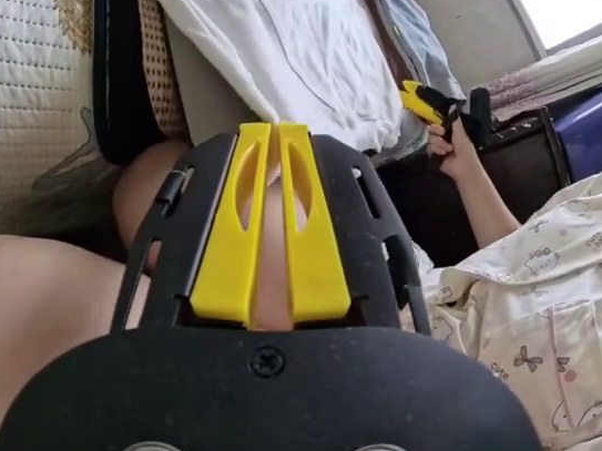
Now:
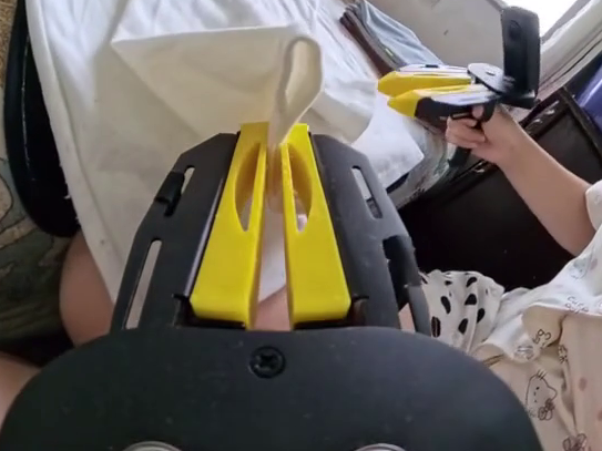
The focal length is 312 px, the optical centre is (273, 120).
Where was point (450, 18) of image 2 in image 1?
[466, 4]
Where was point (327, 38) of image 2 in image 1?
[343, 10]
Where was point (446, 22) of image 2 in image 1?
[460, 7]
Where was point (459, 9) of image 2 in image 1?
out of view
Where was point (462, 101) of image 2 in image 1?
moved
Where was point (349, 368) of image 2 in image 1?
on the gripper
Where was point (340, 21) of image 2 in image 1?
out of view
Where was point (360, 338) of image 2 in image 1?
on the gripper
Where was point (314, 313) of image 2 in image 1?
on the gripper
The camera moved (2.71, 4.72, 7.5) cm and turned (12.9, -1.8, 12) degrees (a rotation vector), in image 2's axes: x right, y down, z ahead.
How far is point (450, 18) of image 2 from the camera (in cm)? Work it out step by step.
Same point in image 1: (466, 4)
Lens distortion: too large to triangulate
Depth ≈ 156.8 cm
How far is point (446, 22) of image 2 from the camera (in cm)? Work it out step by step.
Same point in image 1: (460, 7)
Lens distortion: too large to triangulate
Depth ≈ 158.3 cm
